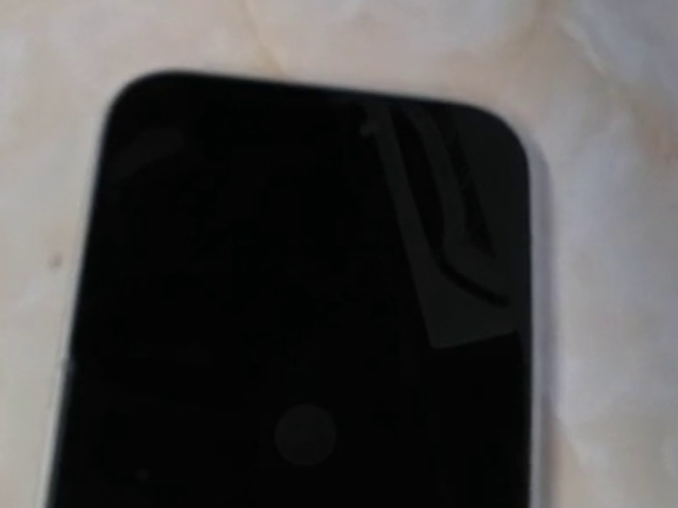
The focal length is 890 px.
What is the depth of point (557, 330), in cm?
14.4
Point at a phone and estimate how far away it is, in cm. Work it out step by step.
Pixel: (288, 505)
Endpoints: (64, 381), (531, 400)
Apparent size = sqrt((531 - 64)^2 + (400 - 381)^2) = 467 px
True size ≈ 7.4 cm
Distance = focal length * true size / apparent size = 890 * 7.4 / 467 = 14.1 cm
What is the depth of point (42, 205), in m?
0.145
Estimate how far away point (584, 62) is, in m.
0.162
